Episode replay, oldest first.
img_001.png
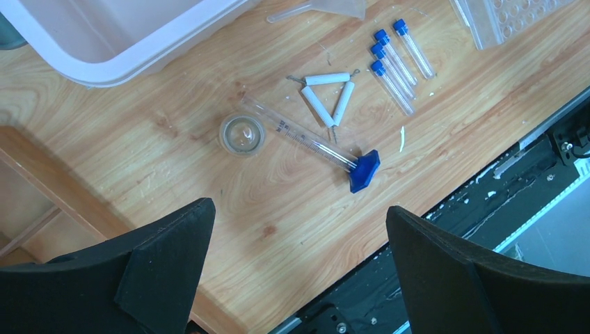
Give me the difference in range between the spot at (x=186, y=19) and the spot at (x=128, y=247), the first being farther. 97 millimetres.
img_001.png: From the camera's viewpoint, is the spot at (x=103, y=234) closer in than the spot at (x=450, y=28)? Yes.
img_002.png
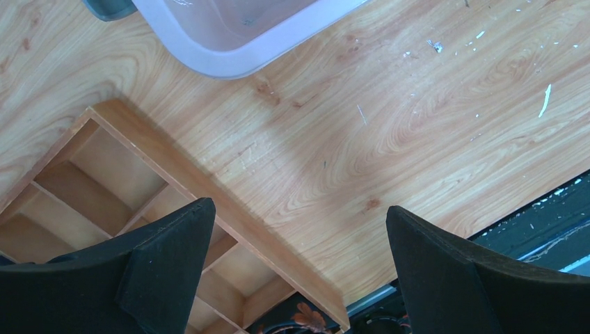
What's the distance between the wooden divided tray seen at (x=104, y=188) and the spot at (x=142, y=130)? 86 millimetres.
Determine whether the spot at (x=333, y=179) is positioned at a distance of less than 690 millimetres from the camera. Yes.
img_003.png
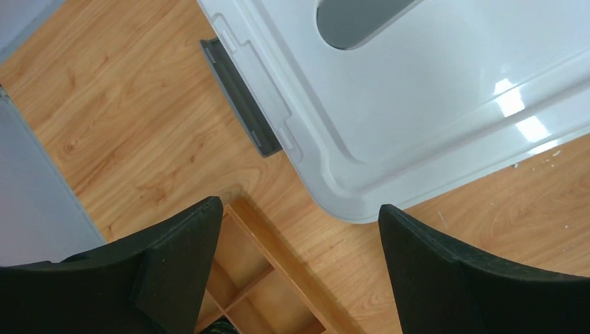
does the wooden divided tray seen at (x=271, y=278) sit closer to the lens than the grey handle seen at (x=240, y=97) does No.
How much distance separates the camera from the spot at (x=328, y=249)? 361 millimetres.
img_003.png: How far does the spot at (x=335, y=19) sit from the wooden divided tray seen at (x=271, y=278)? 301 millimetres.
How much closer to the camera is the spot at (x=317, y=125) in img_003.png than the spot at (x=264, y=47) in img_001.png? 139 millimetres.
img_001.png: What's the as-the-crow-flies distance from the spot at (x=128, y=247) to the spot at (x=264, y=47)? 298 millimetres.
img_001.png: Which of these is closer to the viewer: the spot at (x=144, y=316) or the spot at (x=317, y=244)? The spot at (x=144, y=316).
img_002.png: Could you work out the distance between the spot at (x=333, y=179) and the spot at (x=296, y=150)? 53 millimetres.
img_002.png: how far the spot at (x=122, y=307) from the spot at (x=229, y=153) 240 millimetres.
